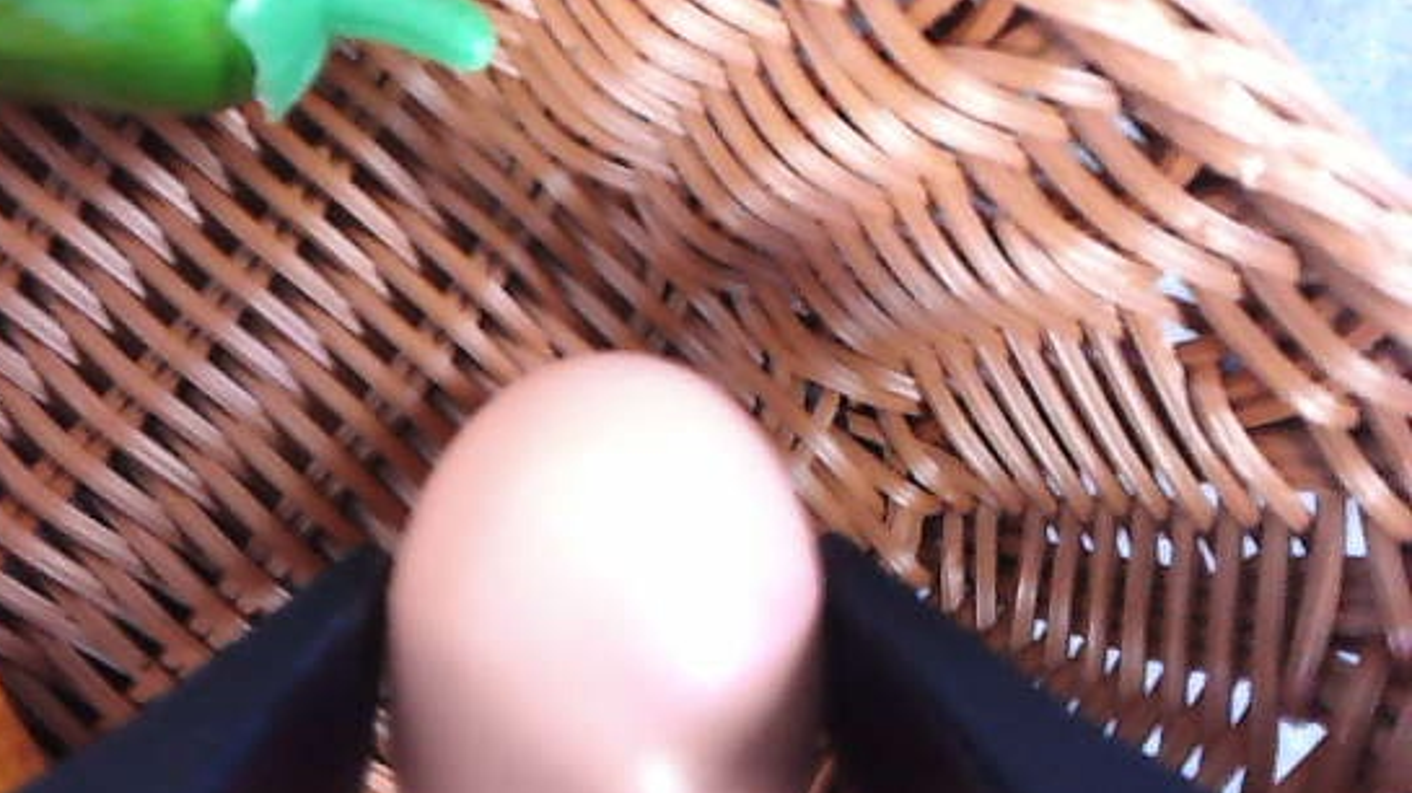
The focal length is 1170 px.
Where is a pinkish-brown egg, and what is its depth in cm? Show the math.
Position in the image: (610, 571)
Edge pixels: (392, 632), (814, 632)
Size in pixels = 814 - 392 = 422 px
Actual size: about 3.8 cm
Distance from the camera = focal length * actual size / size in pixels = 1170 * 3.8 / 422 = 10.5 cm
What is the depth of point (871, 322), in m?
0.137
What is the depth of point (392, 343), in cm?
14.1
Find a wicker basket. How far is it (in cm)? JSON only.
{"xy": [861, 117], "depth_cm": 11.3}
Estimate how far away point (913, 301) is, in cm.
13.1
